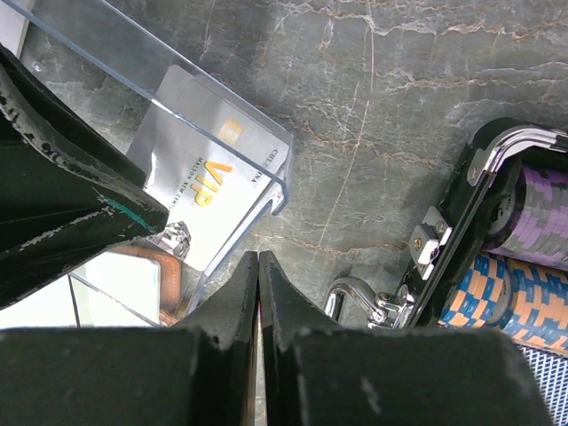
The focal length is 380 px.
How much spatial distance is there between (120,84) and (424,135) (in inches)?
5.88

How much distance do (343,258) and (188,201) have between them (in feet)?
0.30

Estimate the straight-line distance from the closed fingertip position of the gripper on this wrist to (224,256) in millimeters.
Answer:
68

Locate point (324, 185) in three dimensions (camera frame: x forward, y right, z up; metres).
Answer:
(0.200, 0.021, 0.015)

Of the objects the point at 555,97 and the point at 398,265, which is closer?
the point at 555,97

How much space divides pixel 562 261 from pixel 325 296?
115mm

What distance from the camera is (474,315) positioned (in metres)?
0.17

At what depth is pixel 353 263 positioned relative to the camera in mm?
220

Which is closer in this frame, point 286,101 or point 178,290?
point 286,101

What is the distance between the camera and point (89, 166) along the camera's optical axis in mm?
116

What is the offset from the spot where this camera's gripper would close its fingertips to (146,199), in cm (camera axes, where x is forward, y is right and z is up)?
(0.1, -4.5, 2.3)

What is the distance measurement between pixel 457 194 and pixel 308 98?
0.08 m

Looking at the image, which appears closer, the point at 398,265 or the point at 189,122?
the point at 189,122

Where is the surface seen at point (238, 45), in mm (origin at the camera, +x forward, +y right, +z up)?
(172, -21, 76)

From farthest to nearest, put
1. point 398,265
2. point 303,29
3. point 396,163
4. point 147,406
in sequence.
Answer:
point 398,265, point 396,163, point 303,29, point 147,406

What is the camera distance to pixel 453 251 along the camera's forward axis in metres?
0.17

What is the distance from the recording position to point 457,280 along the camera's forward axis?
0.555 ft

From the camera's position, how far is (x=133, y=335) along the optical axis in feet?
0.11

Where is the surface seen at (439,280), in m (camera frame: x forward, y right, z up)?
(0.176, 0.070, -0.030)

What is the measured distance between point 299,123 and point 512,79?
0.09m

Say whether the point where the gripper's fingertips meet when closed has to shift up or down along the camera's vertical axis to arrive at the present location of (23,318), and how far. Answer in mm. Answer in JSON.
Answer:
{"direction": "down", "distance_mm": 55}

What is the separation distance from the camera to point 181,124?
17.6cm

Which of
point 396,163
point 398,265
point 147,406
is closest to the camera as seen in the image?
point 147,406

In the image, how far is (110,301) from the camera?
236mm

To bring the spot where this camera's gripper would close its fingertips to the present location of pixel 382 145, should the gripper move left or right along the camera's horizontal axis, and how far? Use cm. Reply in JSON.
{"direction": "right", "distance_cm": 5.7}

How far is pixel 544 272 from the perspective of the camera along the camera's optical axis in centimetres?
17.5

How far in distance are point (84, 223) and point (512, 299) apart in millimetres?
178
